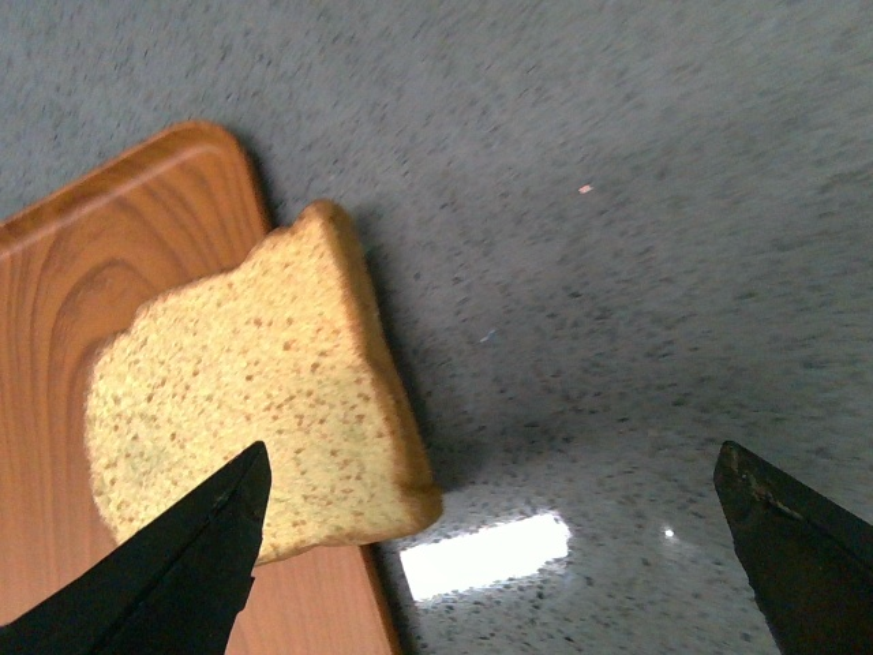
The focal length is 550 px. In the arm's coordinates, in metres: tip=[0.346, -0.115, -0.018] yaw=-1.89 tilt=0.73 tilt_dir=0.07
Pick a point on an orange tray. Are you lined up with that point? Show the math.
Orange tray: at (96, 273)
Going straight down, the gripper lands at: (546, 436)
Error right in the image ≈ -0.201 m
Error up in the image ≈ 0.069 m
Image right, in the arm's axes = (cos(yaw), sin(yaw)) = (cos(-1.89), sin(-1.89)) = (-0.314, -0.949)
Image up, in the arm's axes = (-sin(yaw), cos(yaw)) = (0.949, -0.314)
Move = error right × image right + error up × image up = -0.201 × (-0.314, -0.949) + 0.069 × (0.949, -0.314) = (0.129, 0.169) m
Target = tip + move = (0.346, -0.115) + (0.129, 0.169) = (0.475, 0.054) m
Distance to move = √(0.129² + 0.169²) = 0.213 m
Lined up (within 0.02 m)? 0.213 ≥ 0.02, so no
